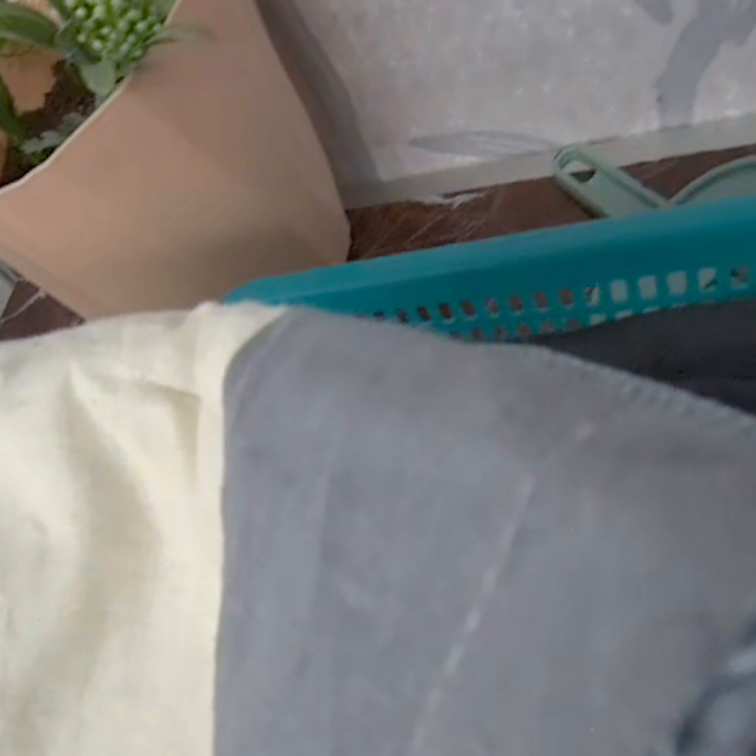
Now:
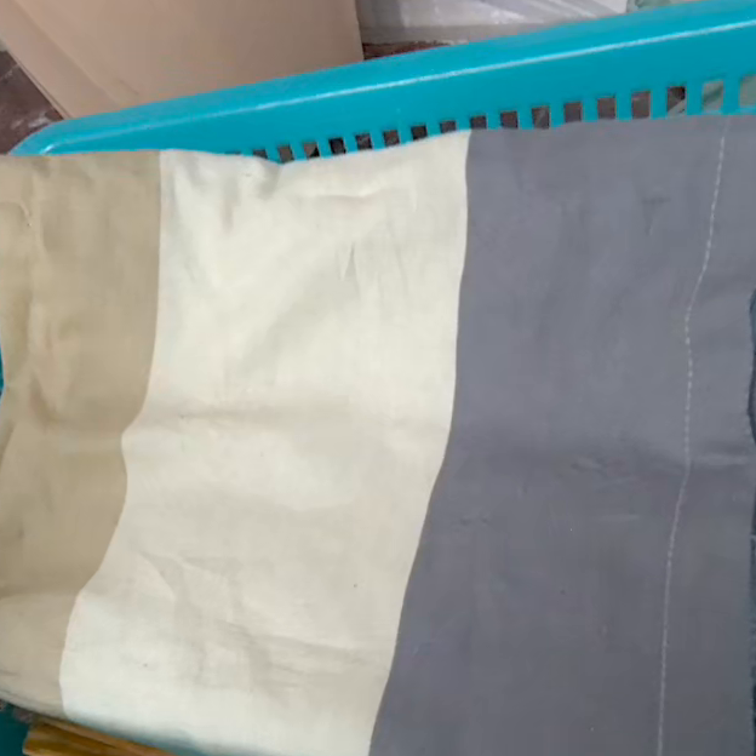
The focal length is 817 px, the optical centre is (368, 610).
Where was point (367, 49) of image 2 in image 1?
[353, 215]
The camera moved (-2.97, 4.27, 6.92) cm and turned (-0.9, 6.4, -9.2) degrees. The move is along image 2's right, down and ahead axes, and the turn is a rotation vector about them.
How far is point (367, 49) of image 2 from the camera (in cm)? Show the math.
Match in image 1: (353, 215)
Lens distortion: small, but non-square pixels can throw off triangulation
Depth by eye ~ 47.3 cm
